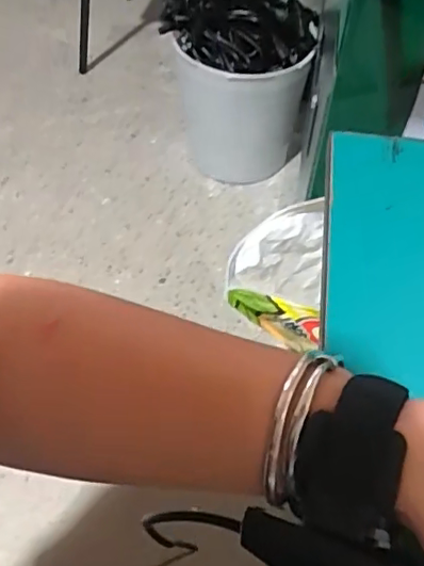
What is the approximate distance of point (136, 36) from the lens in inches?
59.29

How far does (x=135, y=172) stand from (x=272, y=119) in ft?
1.059

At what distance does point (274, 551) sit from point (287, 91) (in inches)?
40.86

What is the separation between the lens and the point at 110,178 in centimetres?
134.7

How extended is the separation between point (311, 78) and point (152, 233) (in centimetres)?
46.2

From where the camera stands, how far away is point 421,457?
21.6 centimetres

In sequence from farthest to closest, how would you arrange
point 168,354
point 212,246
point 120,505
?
point 212,246 → point 120,505 → point 168,354

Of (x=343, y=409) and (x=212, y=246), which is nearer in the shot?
(x=343, y=409)

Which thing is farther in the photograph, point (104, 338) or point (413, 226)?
point (413, 226)

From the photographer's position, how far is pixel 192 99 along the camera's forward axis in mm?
1217

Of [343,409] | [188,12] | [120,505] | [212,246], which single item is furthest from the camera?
[212,246]

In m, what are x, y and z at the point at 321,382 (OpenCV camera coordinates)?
(0.042, 0.038, 0.235)

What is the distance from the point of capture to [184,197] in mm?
1334

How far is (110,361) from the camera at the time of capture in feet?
0.893

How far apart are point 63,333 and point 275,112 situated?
103.5cm

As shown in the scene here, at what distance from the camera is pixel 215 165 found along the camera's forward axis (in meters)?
1.402

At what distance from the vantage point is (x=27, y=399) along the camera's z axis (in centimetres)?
28.7

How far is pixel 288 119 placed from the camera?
1.253m

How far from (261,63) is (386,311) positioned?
0.750m

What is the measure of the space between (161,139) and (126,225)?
0.225 metres

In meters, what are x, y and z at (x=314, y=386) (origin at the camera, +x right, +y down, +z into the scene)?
(0.039, 0.039, 0.234)

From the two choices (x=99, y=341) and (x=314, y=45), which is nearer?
(x=99, y=341)

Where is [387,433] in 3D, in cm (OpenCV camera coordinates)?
(6.2, 5.3, 21.6)
